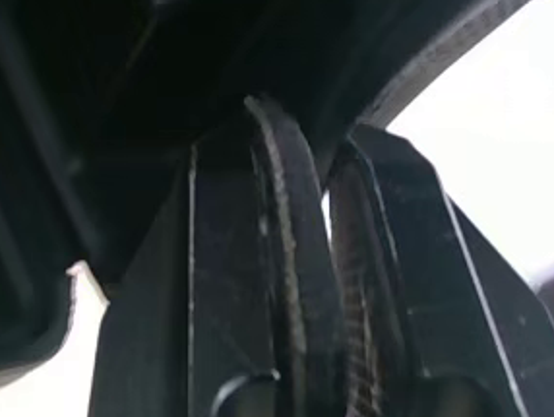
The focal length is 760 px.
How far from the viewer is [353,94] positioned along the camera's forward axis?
8.4cm

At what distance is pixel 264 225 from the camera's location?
70 mm

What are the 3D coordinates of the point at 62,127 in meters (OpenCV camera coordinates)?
(-0.031, -0.012, 0.107)

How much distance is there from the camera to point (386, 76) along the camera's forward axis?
0.265 ft

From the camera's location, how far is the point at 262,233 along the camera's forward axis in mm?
69

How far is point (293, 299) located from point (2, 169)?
0.06m

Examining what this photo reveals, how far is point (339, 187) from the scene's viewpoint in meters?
0.08

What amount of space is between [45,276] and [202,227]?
4.5 centimetres

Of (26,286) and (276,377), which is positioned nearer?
(276,377)

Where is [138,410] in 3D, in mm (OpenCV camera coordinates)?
(-11, 15, 58)

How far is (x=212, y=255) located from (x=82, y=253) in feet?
0.16

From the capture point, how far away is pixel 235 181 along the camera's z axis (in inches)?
2.87

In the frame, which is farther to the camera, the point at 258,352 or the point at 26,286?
the point at 26,286

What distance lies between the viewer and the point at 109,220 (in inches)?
4.18

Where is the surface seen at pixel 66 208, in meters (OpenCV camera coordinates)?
(-0.031, 0.000, 0.110)

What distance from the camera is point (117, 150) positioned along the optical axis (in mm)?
105

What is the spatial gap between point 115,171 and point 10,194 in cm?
1.5

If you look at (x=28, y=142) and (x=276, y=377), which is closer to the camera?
(x=276, y=377)

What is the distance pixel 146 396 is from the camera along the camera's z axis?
5.9cm
